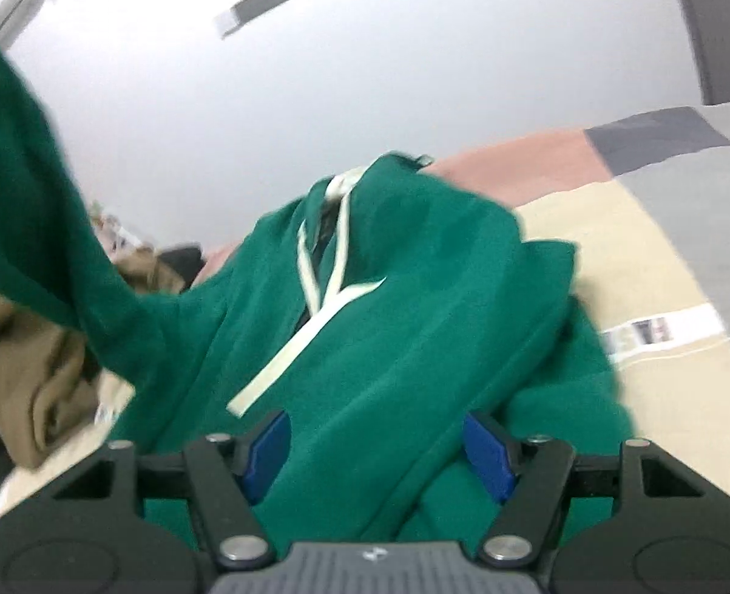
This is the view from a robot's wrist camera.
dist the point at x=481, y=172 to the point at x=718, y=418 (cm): 40.1
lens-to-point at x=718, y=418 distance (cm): 17.4
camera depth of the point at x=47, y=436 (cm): 47.8
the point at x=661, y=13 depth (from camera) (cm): 111.8
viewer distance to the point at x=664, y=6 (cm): 109.9
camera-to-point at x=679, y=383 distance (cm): 20.2
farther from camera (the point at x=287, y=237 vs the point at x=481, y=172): point at x=287, y=237
